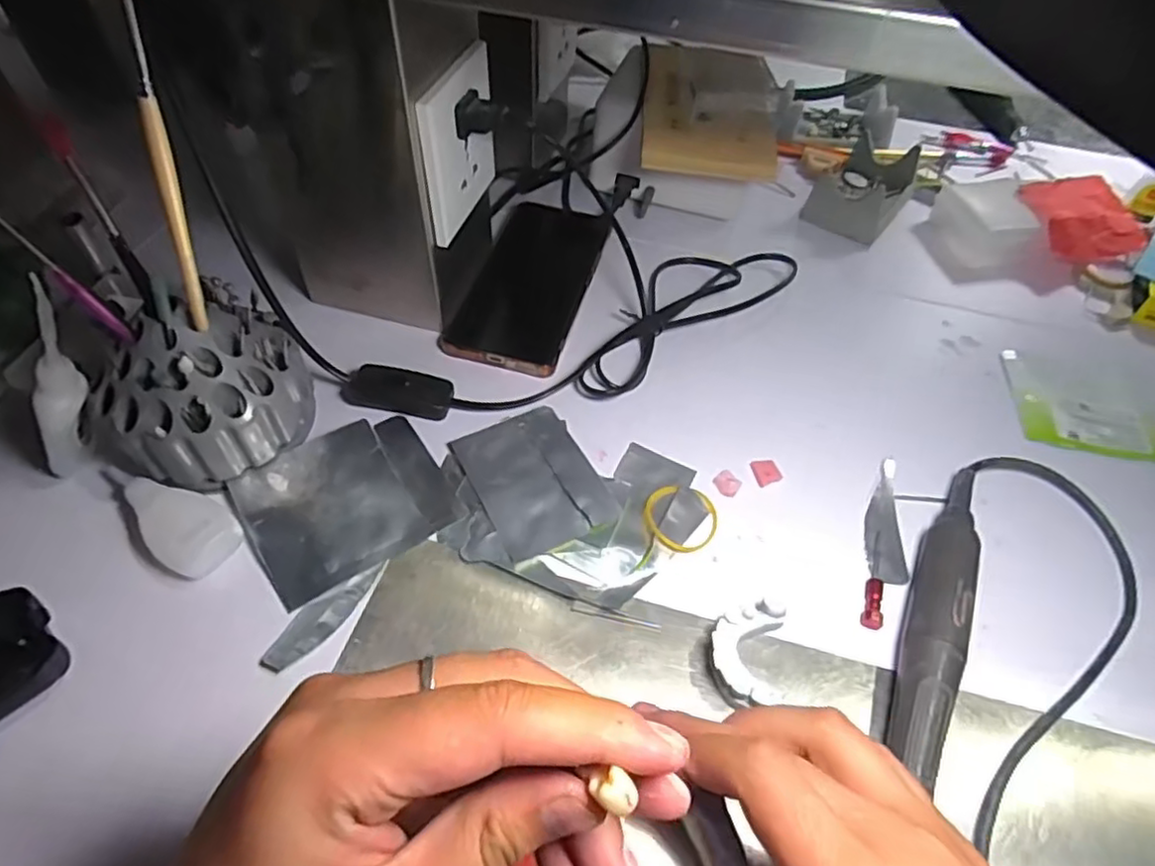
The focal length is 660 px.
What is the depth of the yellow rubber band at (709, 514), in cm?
36.2
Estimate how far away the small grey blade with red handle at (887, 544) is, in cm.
35.9
